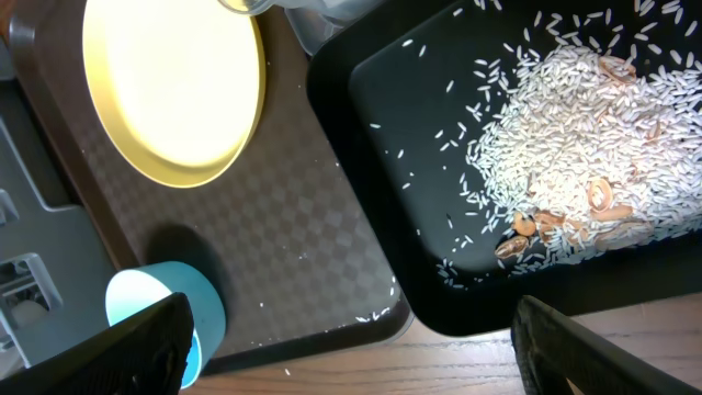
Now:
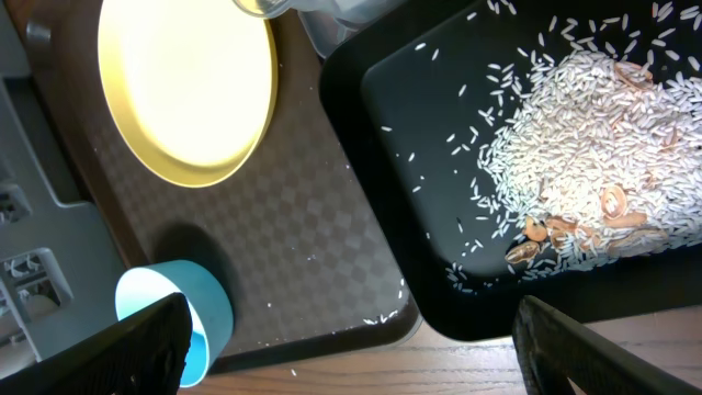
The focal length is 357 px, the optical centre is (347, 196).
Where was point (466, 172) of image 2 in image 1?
[455, 168]
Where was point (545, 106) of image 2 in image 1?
[532, 101]
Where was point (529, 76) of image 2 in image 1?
[515, 71]
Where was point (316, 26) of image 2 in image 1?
[303, 24]
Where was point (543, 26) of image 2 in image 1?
[528, 22]
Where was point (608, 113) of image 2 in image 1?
[593, 107]
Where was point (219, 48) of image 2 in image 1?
[206, 47]
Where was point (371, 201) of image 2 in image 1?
[360, 198]
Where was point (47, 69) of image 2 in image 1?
[31, 70]
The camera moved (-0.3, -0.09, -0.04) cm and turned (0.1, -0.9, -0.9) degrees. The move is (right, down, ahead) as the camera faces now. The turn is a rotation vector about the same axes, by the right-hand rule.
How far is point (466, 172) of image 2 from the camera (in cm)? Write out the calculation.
Match in image 1: (455, 168)
Lens distortion: small
With the camera's turn undone = (455, 168) rotated by (-0.1, 0.9, 0.9) degrees = (462, 170)
Parallax in x = 462 − 466 = -4 px, too small to triangulate
Depth by eye ≈ 22.4 cm
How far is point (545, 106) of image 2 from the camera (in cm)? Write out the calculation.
Match in image 1: (532, 101)
Lens distortion: small
With the camera's turn undone = (532, 101) rotated by (-0.1, 0.9, 0.9) degrees = (541, 104)
Parallax in x = 541 − 545 = -4 px, too small to triangulate
Depth by eye ≈ 19.6 cm
